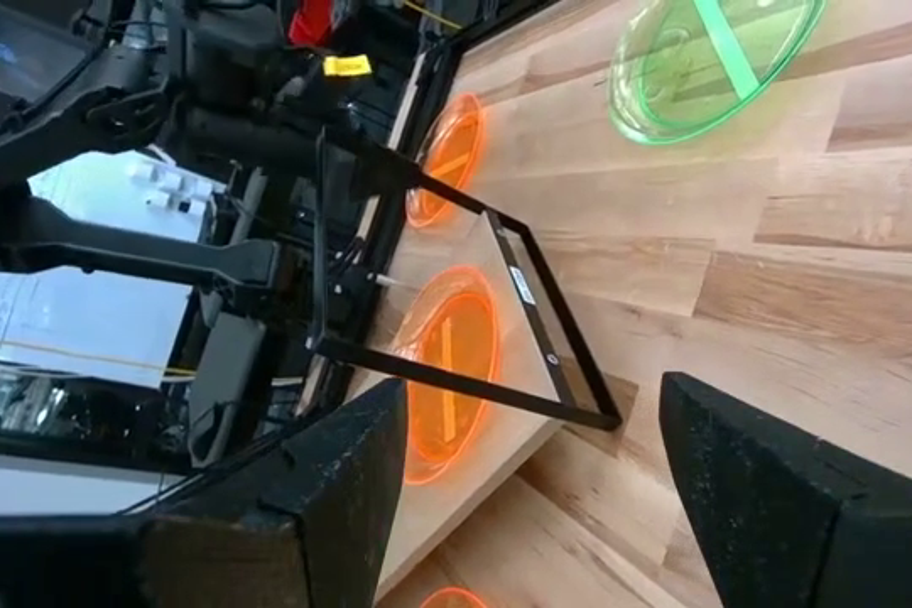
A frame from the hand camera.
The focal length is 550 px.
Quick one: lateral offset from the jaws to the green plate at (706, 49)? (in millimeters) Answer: 130 mm to the right
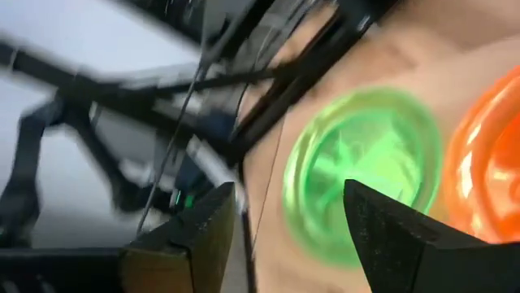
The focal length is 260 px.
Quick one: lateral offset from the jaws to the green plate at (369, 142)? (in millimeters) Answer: 83 mm to the right
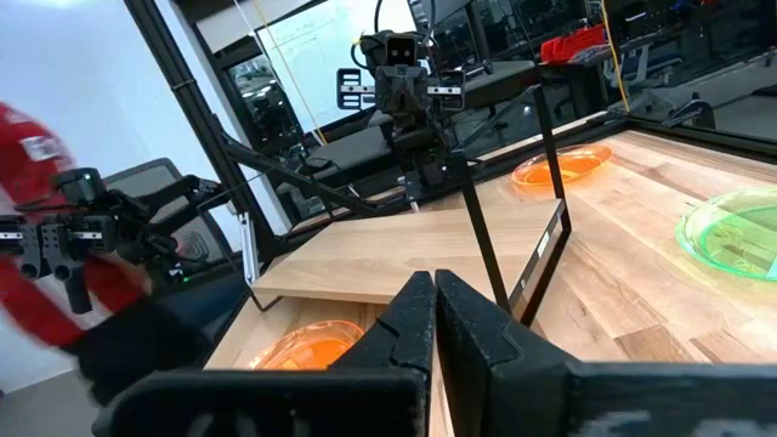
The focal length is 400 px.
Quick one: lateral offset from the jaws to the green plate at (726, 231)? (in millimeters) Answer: 305 mm to the right
